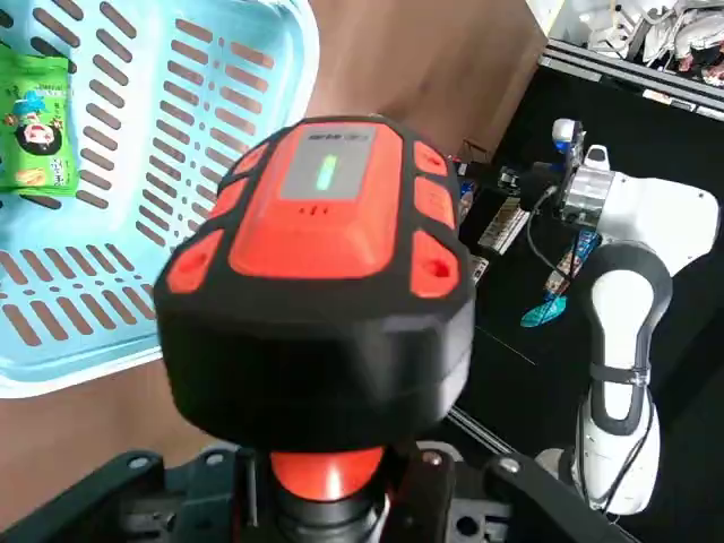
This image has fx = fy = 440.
The physical width of the orange-and-black barcode scanner at (x=315, y=304) comes out to 0.057 metres.
